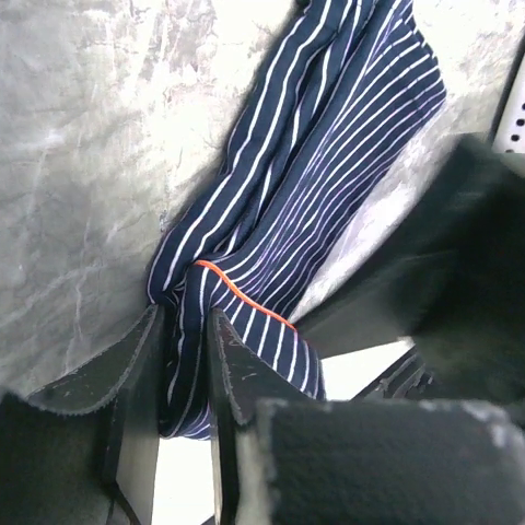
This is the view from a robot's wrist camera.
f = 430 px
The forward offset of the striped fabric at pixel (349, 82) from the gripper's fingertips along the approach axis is 3.0 in.
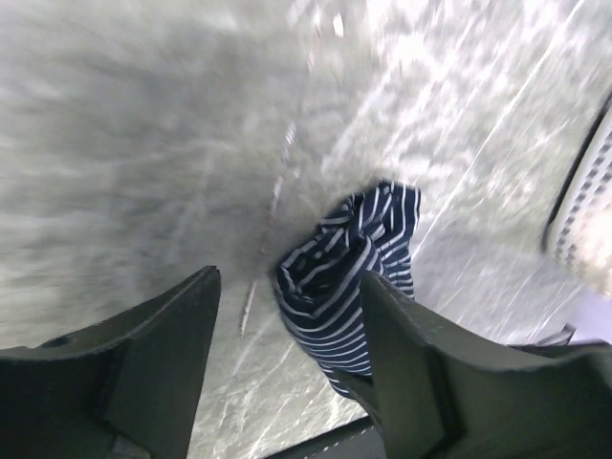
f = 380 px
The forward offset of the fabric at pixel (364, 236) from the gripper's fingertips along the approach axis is 1.4 in.
